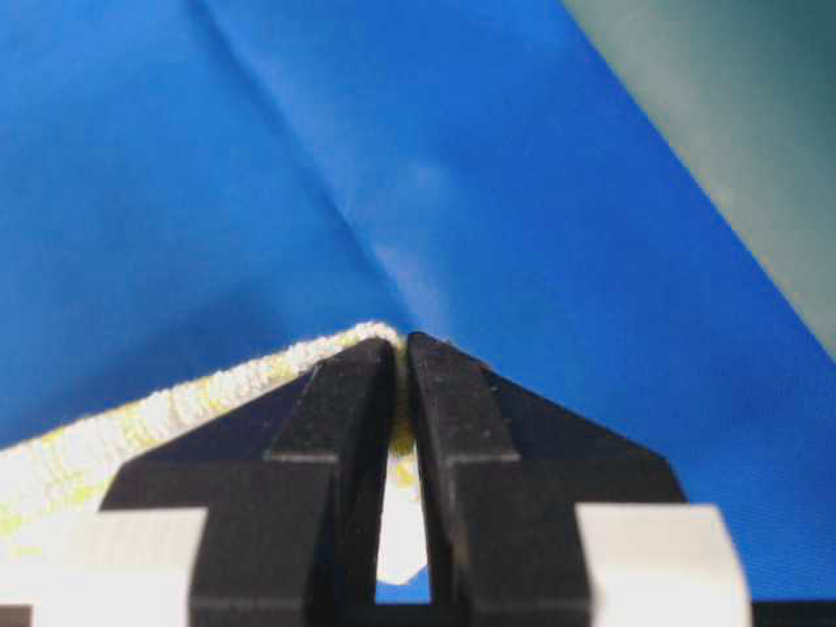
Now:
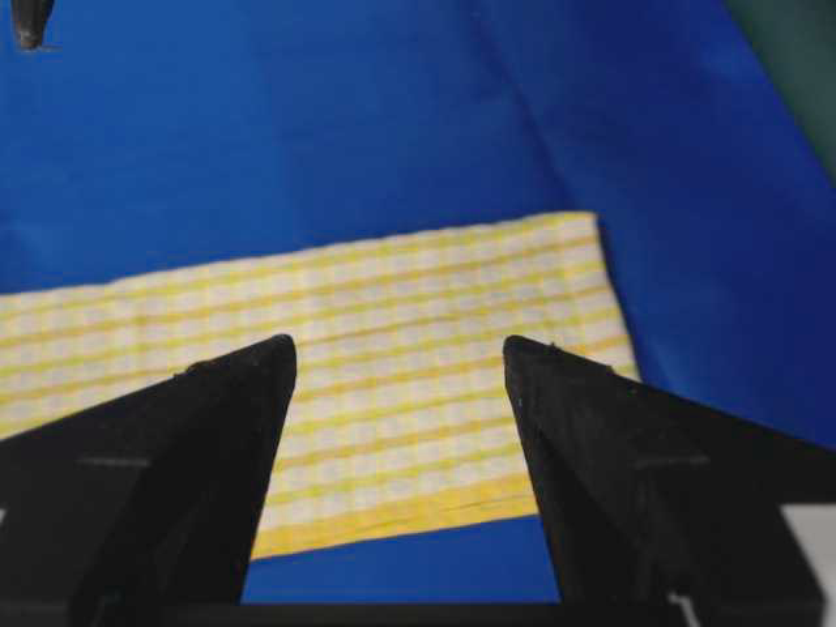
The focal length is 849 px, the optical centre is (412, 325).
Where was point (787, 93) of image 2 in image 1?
out of view
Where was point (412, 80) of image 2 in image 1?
out of view
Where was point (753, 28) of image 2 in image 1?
out of view
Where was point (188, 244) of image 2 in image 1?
out of view
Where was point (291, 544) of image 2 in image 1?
out of view
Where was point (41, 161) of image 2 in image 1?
out of view
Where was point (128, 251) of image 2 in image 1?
out of view
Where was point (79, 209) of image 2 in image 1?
out of view
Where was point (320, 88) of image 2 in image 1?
out of view
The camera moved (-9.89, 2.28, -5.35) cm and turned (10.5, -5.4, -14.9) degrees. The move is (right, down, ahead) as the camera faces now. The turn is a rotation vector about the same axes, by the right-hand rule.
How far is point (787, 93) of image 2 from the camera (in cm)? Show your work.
Same point in image 1: out of view, so can't triangulate
Depth by eye ~ 45.3 cm
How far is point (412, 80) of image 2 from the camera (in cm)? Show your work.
Same point in image 1: out of view, so can't triangulate
Depth by eye ~ 46.3 cm
